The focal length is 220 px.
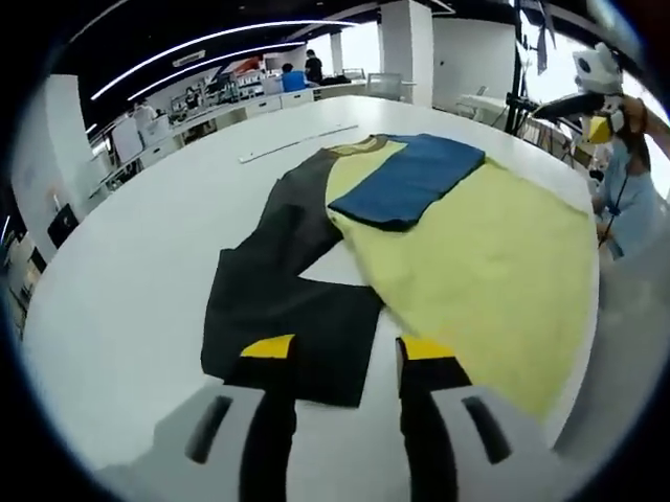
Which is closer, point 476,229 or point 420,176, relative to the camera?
point 476,229

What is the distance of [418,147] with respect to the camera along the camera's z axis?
353mm

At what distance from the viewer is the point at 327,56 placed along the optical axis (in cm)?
419.6

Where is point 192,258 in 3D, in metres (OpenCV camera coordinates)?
(-0.172, 0.013, 0.206)

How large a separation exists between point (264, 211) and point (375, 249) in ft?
0.460

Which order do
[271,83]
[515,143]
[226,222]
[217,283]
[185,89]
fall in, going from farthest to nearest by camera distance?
1. [185,89]
2. [271,83]
3. [515,143]
4. [226,222]
5. [217,283]

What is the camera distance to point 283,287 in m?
0.169

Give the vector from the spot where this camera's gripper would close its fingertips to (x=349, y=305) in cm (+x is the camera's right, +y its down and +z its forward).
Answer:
(0.6, -0.9, 2.8)

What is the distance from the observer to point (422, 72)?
3052mm

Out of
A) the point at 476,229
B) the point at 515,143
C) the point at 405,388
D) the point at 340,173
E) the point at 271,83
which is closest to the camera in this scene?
the point at 405,388

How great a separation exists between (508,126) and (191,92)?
20.306 feet

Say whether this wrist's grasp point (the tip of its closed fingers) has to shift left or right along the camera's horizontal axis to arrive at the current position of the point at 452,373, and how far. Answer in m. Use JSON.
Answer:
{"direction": "right", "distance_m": 0.045}

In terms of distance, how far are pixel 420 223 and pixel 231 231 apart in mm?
207

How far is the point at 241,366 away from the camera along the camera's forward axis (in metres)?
0.080

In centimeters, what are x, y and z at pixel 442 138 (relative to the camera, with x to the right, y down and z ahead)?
(19.8, -22.0, 37.9)

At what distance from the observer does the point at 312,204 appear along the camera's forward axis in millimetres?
241

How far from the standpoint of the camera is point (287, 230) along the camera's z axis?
21.3 cm

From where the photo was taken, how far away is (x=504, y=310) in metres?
0.134

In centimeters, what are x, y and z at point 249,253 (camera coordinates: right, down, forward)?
(-8.9, 0.6, 19.4)

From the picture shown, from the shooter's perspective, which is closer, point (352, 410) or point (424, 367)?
point (424, 367)

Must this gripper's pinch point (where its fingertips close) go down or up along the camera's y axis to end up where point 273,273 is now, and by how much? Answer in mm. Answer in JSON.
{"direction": "up", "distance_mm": 28}

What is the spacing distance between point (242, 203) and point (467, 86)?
505.3 centimetres

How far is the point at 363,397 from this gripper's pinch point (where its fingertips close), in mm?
45

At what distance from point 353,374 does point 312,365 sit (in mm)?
26

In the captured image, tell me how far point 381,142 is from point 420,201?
20.8cm

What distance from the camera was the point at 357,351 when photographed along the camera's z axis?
5.10 inches

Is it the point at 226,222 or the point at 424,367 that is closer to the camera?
the point at 424,367
